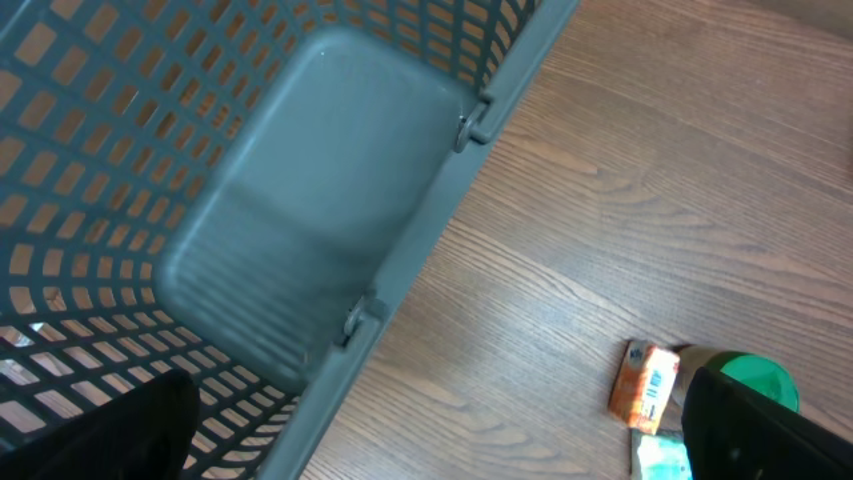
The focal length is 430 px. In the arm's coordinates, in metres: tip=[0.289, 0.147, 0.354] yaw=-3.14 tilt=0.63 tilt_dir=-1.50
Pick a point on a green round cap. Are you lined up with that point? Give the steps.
Green round cap: pixel (751, 368)
Spot straight below the gripper: (443, 333)
Offset right in the image ≈ 0.252 m
Offset up in the image ≈ -0.022 m
Image right, in the arm's axes = (cos(yaw), sin(yaw)) = (cos(-3.14), sin(-3.14)) = (-1.000, -0.002)
Image up, in the arm's axes = (-sin(yaw), cos(yaw)) = (0.002, -1.000)
Move = offset right * image right + offset up * image up = 0.252 * (-1.000, -0.002) + (-0.022) * (0.002, -1.000) = (-0.252, 0.021) m
Target = tip + move = (0.289, 0.147) + (-0.252, 0.021) = (0.037, 0.168) m
Length of the move = sqrt((-0.252)^2 + 0.021^2) = 0.253 m
Lined up (within 0.02 m)? 0.253 >= 0.02, so no
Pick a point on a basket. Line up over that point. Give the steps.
Basket: pixel (247, 140)
Spot straight below the gripper: (443, 333)
Offset right in the image ≈ -0.212 m
Offset up in the image ≈ 0.200 m
Image right, in the arm's axes = (cos(yaw), sin(yaw)) = (cos(-3.14), sin(-3.14)) = (-1.000, -0.002)
Image up, in the arm's axes = (-sin(yaw), cos(yaw)) = (0.002, -1.000)
Move = offset right * image right + offset up * image up = -0.212 * (-1.000, -0.002) + 0.200 * (0.002, -1.000) = (0.212, -0.200) m
Target = tip + move = (0.289, 0.147) + (0.212, -0.200) = (0.501, -0.053) m
Length of the move = sqrt(0.212^2 + (-0.200)^2) = 0.291 m
Lined up before the move (within 0.02 m)? 0.291 >= 0.02, so no
